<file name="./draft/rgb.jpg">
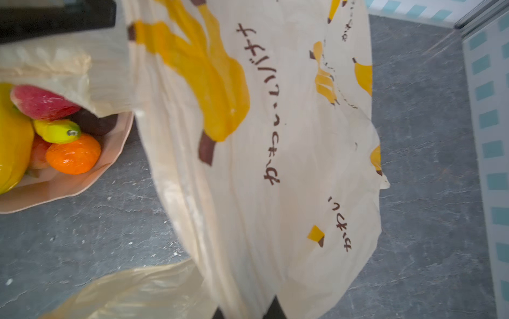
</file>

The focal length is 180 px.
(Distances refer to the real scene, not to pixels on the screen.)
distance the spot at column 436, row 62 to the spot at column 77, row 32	57.7 centimetres.
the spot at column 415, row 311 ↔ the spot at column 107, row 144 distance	55.3 centimetres.
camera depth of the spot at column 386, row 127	35.0 centimetres.
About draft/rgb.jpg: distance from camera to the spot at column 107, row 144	28.4 centimetres.
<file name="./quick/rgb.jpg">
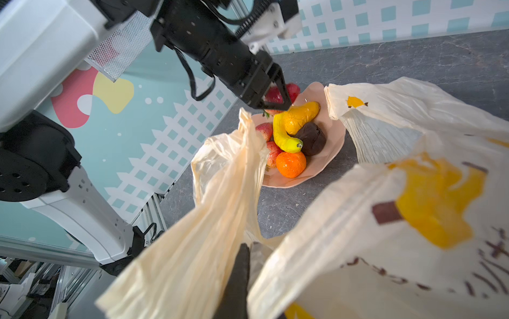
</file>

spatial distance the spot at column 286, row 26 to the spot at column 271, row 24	2.4 centimetres.
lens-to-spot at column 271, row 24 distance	23.8 centimetres.
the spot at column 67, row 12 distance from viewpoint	15.7 centimetres.
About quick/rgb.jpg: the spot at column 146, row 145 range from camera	64.1 centimetres.
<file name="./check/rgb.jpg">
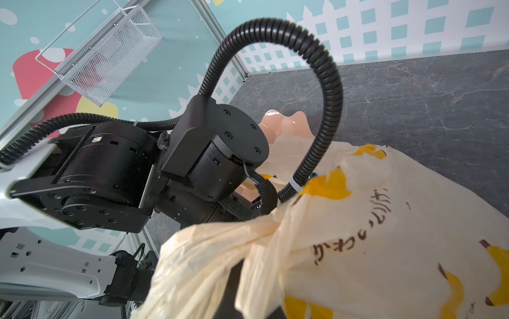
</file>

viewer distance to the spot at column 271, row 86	66.6 centimetres.
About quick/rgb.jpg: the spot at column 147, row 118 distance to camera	61.5 centimetres.
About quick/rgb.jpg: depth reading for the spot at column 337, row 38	54.7 centimetres.
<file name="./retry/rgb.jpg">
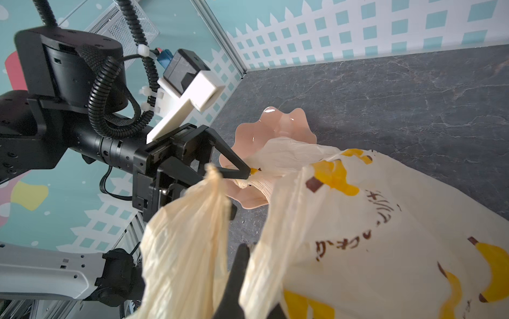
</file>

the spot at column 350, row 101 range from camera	43.1 centimetres.
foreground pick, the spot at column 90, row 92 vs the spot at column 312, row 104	The spot at column 90, row 92.
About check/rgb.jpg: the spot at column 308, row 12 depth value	49.3 centimetres.
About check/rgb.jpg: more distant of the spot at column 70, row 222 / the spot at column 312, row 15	The spot at column 312, row 15.
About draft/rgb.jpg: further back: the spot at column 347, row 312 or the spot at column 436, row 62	The spot at column 436, row 62.
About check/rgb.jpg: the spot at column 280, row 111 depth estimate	56.6 centimetres.
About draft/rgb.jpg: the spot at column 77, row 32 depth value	10.1 centimetres.
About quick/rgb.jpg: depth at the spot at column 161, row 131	65.7 centimetres.
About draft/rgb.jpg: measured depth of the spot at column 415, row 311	30.3 centimetres.
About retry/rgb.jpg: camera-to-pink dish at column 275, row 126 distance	47.8 centimetres.
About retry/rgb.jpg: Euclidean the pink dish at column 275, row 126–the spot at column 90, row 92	38.2 centimetres.
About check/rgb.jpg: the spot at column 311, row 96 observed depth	52.4 centimetres.
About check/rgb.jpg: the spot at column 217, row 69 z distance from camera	9.9 centimetres.
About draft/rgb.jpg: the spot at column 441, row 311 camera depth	30.7 centimetres.
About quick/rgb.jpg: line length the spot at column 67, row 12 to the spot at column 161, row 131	52.9 centimetres.
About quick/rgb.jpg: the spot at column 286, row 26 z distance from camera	24.5 centimetres.
